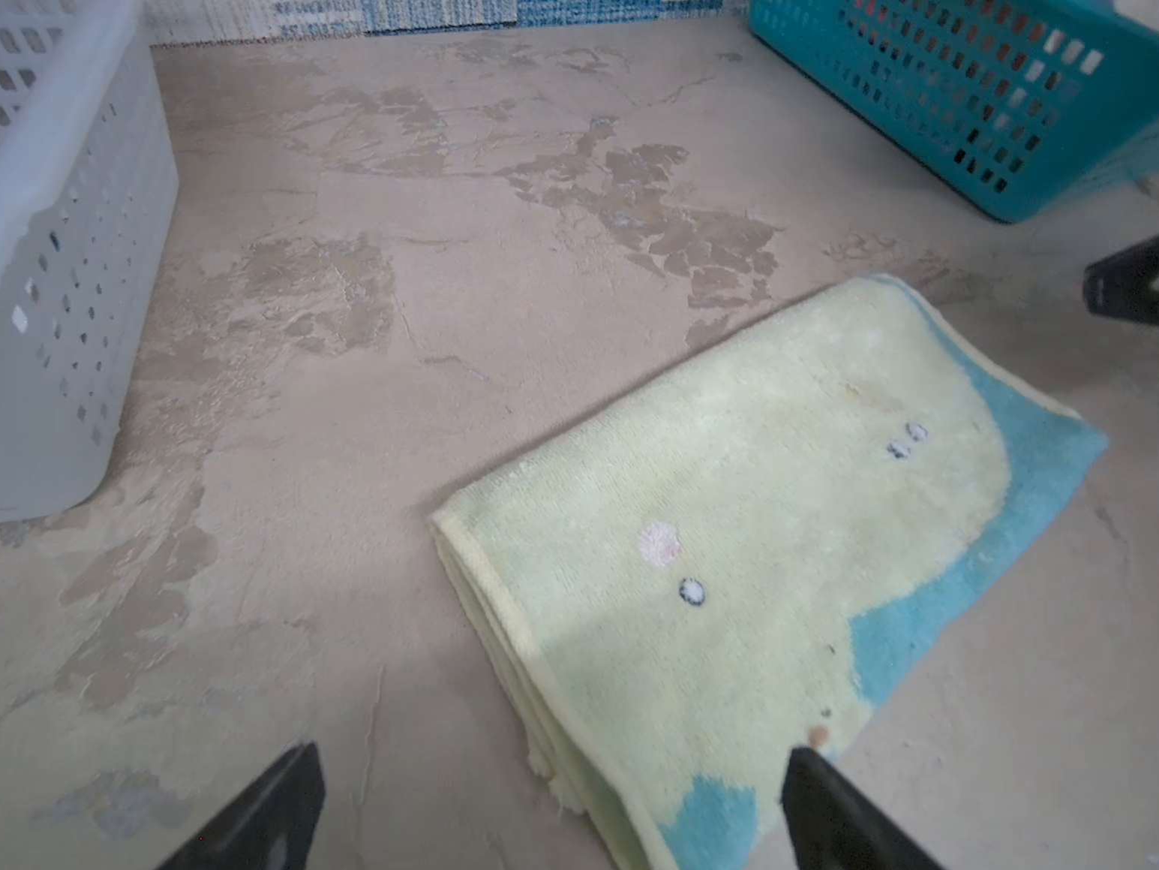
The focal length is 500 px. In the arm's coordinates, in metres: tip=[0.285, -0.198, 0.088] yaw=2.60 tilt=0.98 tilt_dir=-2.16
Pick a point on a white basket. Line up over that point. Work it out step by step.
White basket: at (13, 129)
Going straight down, the gripper lands at: (530, 732)
Gap right in the picture ≈ -0.143 m
Gap up in the picture ≈ 0.131 m
Picture right, in the arm's axes = (cos(yaw), sin(yaw)) = (cos(2.60), sin(2.60)) = (-0.857, 0.516)
Picture up, in the arm's axes = (-sin(yaw), cos(yaw)) = (-0.516, -0.857)
Move = gap right × picture right + gap up × picture up = -0.143 × (-0.857, 0.516) + 0.131 × (-0.516, -0.857) = (0.055, -0.186) m
Target = tip + move = (0.285, -0.198) + (0.055, -0.186) = (0.340, -0.384) m
Distance to move = √(0.055² + (-0.186)²) = 0.194 m
Lined up before moving (within 0.02 m)? 0.194 ≥ 0.02, so no
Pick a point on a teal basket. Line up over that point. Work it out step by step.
Teal basket: at (1043, 101)
Going straight down, the gripper lands at: (530, 732)
Gap right in the picture ≈ 0.277 m
Gap up in the picture ≈ 0.282 m
Picture right, in the arm's axes = (cos(yaw), sin(yaw)) = (cos(2.60), sin(2.60)) = (-0.857, 0.516)
Picture up, in the arm's axes = (-sin(yaw), cos(yaw)) = (-0.516, -0.857)
Move = gap right × picture right + gap up × picture up = 0.277 × (-0.857, 0.516) + 0.282 × (-0.516, -0.857) = (-0.383, -0.099) m
Target = tip + move = (0.285, -0.198) + (-0.383, -0.099) = (-0.098, -0.297) m
Distance to move = √((-0.383)² + (-0.099)²) = 0.396 m
Lined up before moving (within 0.02 m)? 0.396 ≥ 0.02, so no
